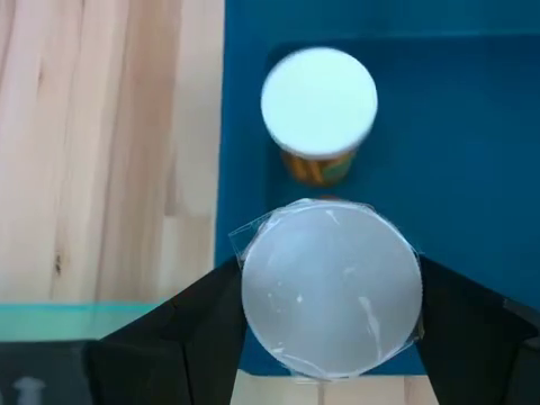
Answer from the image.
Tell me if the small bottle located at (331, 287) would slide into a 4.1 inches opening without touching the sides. Yes.
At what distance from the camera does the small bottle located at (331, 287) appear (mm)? Roughly 89 millimetres from the viewpoint.
